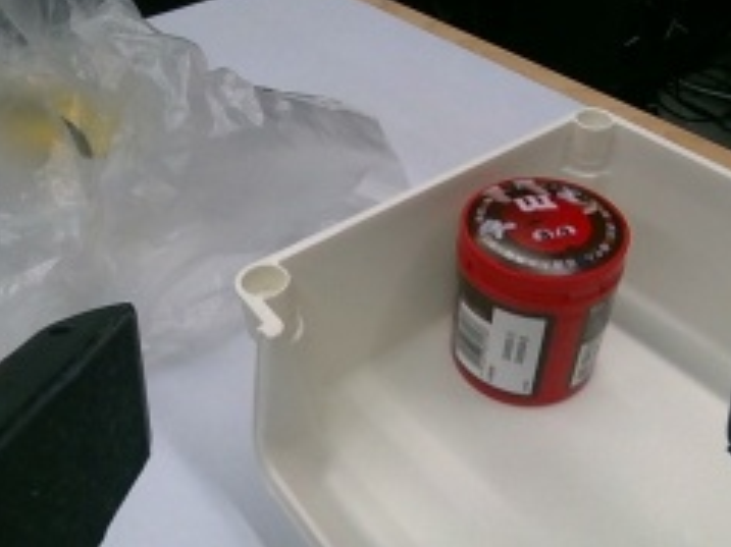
[request] What distance separates the point at <359, 441> from the camera? Round it.
[reply] 0.27 m, roughly.
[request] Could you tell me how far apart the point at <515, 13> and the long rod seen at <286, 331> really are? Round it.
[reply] I can't find the long rod in this picture.
[request] i need the depth for the jar
Round it.
[reply] It's about 0.24 m away.
[request] How far into the scene is the point at <68, 481>, counting from the camera? Round it.
[reply] About 0.07 m from the camera.
